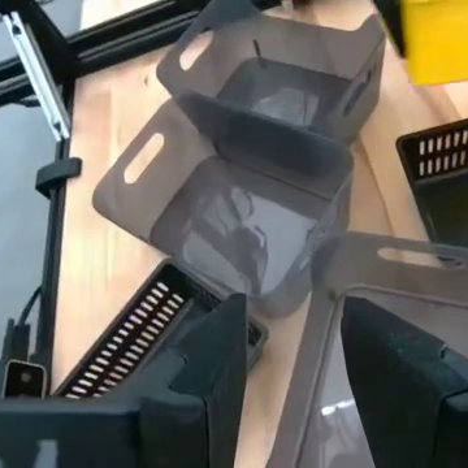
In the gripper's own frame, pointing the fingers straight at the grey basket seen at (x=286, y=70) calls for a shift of 2.1 cm to the right and 6.5 cm up.
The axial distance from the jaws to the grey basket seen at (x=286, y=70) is 43.1 cm.
